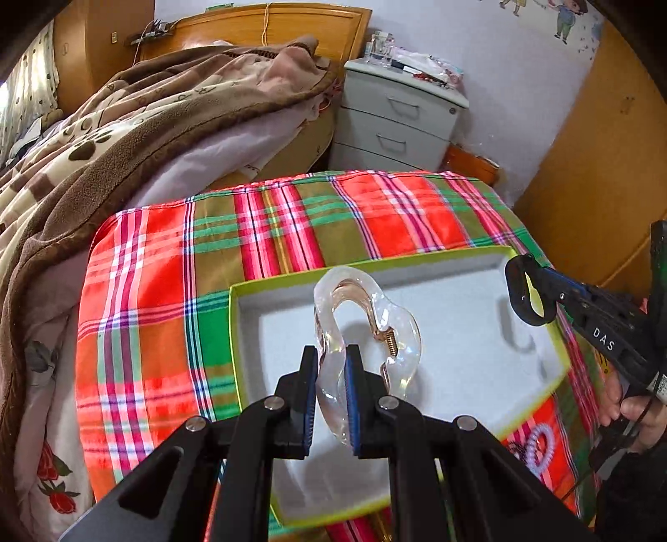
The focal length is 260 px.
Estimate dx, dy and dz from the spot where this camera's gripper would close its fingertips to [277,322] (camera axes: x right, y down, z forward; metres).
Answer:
(-0.037, -0.009, 0.051)

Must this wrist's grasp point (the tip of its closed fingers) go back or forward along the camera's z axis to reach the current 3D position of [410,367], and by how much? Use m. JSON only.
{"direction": "back", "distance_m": 0.023}

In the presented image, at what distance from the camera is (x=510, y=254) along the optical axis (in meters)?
0.228

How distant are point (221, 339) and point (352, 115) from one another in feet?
2.695

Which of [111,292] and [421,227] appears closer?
[111,292]

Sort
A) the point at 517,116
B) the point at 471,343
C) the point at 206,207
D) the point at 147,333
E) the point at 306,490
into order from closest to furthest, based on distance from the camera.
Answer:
the point at 306,490, the point at 147,333, the point at 471,343, the point at 206,207, the point at 517,116

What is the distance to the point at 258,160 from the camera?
19.19 inches

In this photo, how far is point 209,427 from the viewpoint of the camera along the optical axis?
62 millimetres

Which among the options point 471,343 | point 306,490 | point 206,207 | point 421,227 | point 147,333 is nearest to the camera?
point 306,490

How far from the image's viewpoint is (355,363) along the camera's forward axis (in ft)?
0.329

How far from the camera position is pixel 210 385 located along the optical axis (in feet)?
0.489

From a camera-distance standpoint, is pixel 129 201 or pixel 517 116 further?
pixel 517 116

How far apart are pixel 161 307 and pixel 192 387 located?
0.069 m

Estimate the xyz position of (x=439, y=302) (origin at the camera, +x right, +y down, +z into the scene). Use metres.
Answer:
(0.097, 0.014, 0.211)

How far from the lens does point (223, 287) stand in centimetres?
18.9

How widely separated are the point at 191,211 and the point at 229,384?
0.171m

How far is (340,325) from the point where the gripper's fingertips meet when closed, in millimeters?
57

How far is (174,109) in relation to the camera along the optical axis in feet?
1.045

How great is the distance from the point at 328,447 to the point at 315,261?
0.144m

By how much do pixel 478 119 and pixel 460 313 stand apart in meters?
1.218

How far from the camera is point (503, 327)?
208 millimetres

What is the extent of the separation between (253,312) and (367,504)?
0.156 metres

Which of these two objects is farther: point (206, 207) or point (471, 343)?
point (206, 207)

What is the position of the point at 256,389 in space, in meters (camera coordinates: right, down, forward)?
(-0.047, 0.066, 0.151)

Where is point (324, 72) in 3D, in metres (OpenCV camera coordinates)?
(-0.016, -0.659, 0.585)

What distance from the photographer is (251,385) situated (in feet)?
0.490

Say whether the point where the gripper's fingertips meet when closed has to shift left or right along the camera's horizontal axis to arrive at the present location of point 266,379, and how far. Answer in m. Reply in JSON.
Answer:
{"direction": "left", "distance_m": 0.042}
